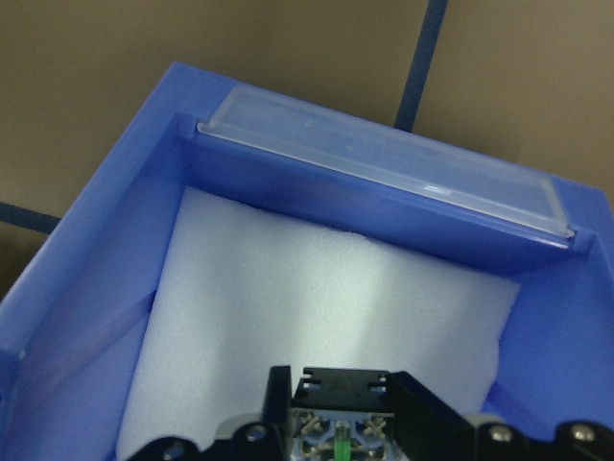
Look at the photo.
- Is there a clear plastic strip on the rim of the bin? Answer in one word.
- Yes
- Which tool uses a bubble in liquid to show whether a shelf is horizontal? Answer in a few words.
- A spirit level
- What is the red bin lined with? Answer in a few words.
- The bin is blue, with a white sheet inside.
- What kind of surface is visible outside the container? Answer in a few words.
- A brownish surface with dark lines
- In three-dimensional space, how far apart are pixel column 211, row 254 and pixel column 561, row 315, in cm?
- 16 cm.
